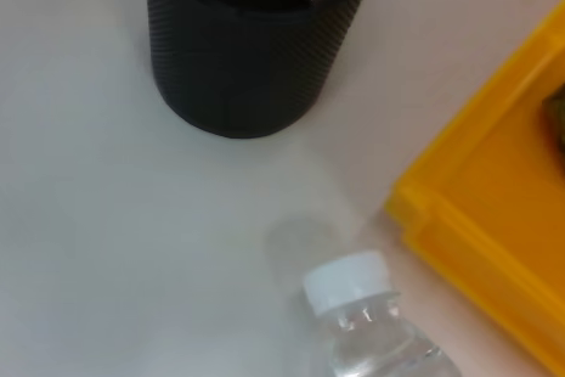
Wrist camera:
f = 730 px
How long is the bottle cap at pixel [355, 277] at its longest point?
3 centimetres
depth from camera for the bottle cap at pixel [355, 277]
27 centimetres
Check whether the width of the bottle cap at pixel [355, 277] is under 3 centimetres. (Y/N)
Y
